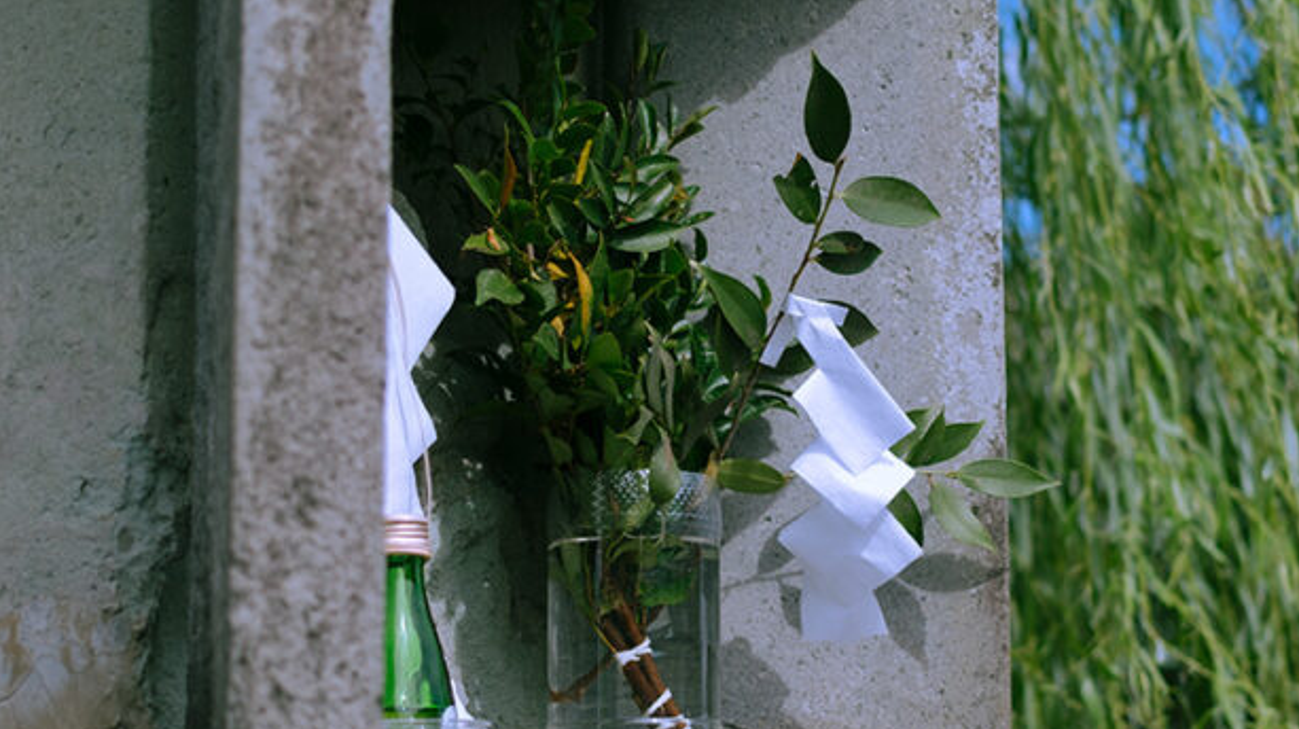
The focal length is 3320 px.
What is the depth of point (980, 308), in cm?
204.2
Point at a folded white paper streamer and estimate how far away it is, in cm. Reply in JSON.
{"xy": [846, 477], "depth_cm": 191.4}
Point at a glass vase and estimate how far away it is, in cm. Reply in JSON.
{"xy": [632, 649], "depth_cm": 188.6}
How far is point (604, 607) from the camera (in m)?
1.885
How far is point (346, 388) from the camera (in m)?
1.560
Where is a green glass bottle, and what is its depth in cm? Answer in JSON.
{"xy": [412, 683], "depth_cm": 173.0}
